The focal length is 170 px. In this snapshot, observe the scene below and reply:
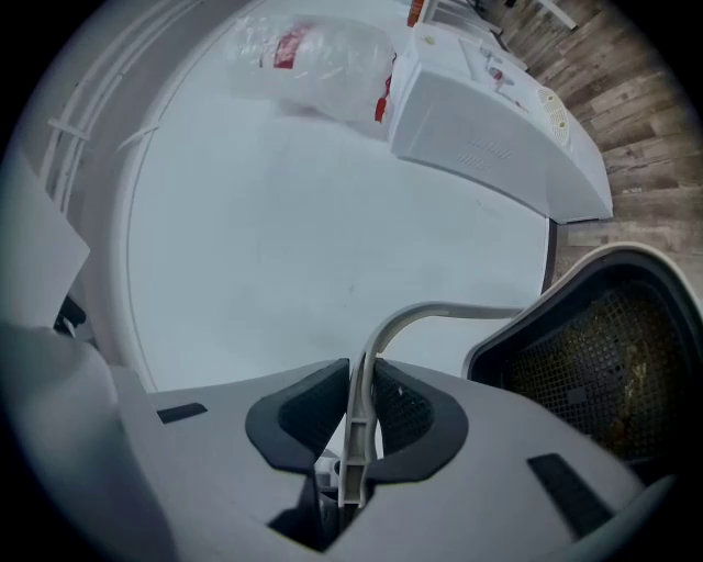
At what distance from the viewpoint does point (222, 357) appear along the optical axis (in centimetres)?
48.6

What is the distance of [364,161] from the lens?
424 millimetres

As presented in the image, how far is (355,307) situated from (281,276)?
9.22 inches

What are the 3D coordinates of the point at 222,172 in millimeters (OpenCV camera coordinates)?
(-438, -348, 411)

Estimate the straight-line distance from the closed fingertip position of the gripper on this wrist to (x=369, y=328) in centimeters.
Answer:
39.4

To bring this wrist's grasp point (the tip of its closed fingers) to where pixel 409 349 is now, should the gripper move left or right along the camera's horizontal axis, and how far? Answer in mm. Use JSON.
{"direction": "right", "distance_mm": 180}

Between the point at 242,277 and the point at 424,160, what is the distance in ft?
2.11

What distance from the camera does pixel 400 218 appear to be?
1.468 feet

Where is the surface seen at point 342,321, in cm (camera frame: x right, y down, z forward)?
(-3.5, 13.0, 48.0)

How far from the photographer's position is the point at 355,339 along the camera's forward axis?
1.596 feet

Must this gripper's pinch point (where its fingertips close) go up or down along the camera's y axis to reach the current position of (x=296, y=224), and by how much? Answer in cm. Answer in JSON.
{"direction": "up", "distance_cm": 20.3}

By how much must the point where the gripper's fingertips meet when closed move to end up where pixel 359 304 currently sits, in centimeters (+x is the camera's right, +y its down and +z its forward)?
(2.4, 2.6, 36.9)

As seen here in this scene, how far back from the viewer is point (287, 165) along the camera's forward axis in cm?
42.0

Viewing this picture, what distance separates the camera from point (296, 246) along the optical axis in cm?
45.2

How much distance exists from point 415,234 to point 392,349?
35.2 cm

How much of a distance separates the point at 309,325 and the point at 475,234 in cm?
59.6

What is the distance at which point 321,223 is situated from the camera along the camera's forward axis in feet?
1.47

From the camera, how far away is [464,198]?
43.7cm

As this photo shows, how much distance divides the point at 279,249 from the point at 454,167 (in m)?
0.56

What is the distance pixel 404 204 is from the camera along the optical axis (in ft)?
1.45

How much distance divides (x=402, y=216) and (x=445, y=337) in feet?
1.33

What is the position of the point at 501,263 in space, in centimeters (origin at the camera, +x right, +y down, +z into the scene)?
(52.0, -4.7, 47.1)
